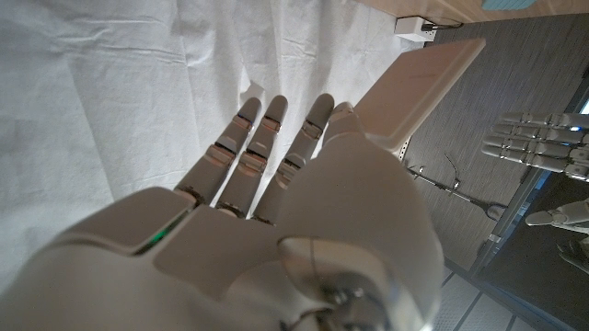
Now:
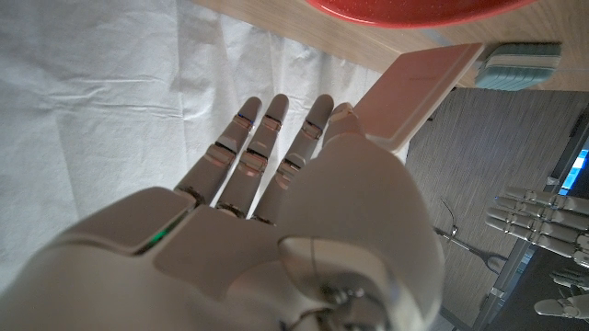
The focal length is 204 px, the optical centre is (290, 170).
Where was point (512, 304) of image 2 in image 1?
[508, 247]
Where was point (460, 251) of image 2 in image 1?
[461, 203]
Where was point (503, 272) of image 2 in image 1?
[502, 219]
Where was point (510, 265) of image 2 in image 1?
[509, 212]
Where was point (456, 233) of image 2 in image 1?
[458, 186]
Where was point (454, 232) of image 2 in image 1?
[456, 185]
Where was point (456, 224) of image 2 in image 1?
[458, 178]
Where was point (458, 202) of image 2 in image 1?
[462, 156]
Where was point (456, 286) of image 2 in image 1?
[456, 235]
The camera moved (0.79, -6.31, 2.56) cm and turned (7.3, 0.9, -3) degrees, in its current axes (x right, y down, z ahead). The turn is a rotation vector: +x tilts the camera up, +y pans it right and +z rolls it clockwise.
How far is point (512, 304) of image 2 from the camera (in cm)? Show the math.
In image 1: (508, 247)
Lens distortion: small, but non-square pixels can throw off triangulation
Depth by eye ≈ 141.5 cm
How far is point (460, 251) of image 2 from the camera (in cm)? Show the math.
In image 1: (461, 203)
Lens distortion: small, but non-square pixels can throw off triangulation
Depth by eye ≈ 164.7 cm
